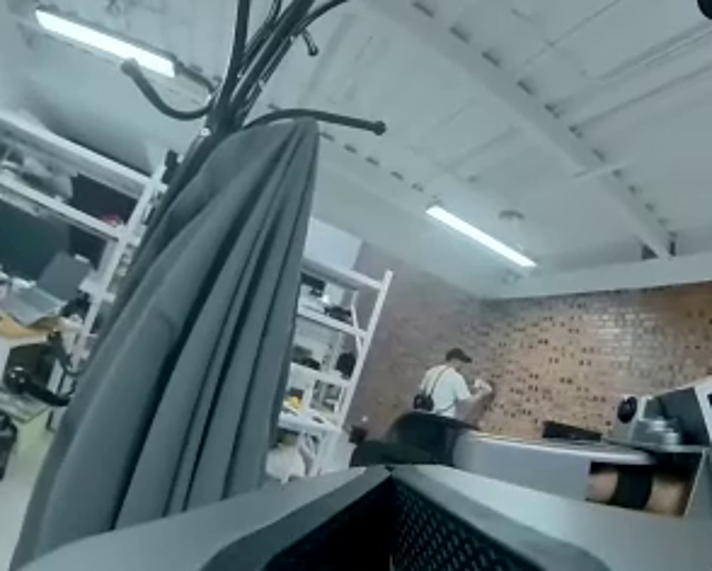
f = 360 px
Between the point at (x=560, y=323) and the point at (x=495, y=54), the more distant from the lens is the point at (x=560, y=323).
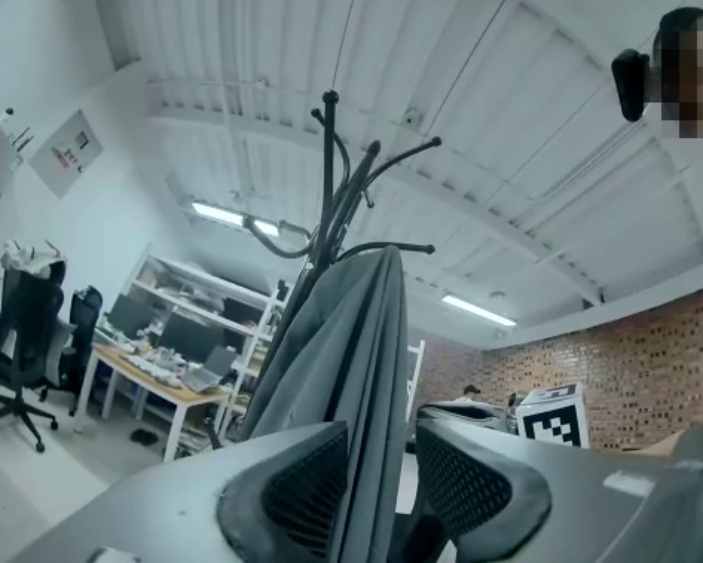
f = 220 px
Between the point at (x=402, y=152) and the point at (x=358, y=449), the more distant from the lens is the point at (x=402, y=152).
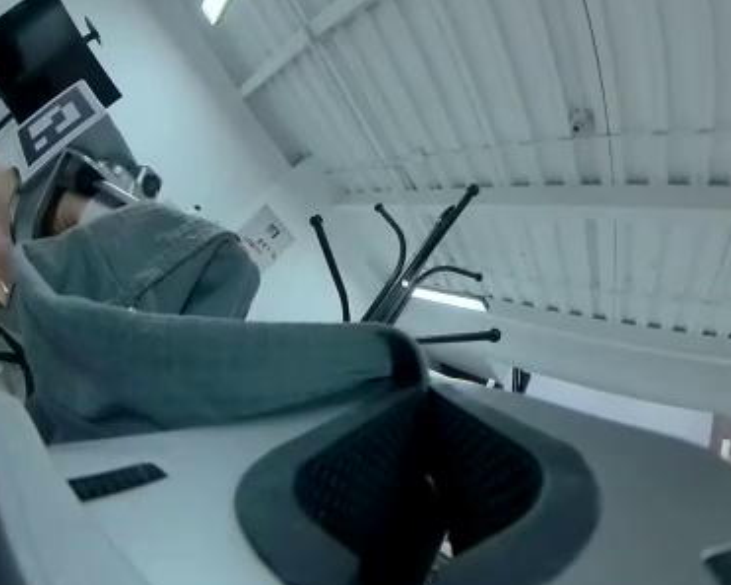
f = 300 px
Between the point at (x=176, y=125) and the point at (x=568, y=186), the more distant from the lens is the point at (x=176, y=125).
